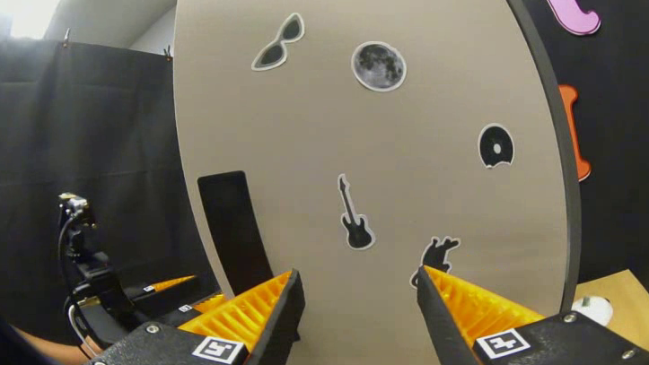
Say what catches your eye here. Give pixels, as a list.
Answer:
- cabinet door [370, 170]

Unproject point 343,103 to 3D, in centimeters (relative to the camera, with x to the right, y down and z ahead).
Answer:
(1.1, -5.4, 16.7)

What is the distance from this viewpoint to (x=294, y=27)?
16.4 centimetres

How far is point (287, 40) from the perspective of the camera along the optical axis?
16.7cm

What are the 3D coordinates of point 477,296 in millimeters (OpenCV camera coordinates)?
(63, 58, 102)

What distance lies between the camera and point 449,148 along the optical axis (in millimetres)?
158

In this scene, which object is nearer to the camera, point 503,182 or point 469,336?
point 469,336

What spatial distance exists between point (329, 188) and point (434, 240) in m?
0.08

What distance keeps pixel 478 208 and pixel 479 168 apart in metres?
0.03

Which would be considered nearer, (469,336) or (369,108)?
(469,336)

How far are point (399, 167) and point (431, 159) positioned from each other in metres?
0.02

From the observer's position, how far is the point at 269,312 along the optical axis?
113 mm

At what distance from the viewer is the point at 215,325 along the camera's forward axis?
95 millimetres

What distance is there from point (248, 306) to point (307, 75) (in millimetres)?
150

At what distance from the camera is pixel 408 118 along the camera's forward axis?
0.16m

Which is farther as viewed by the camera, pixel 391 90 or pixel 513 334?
pixel 391 90

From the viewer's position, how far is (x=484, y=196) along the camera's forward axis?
0.518 ft

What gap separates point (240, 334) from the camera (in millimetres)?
92
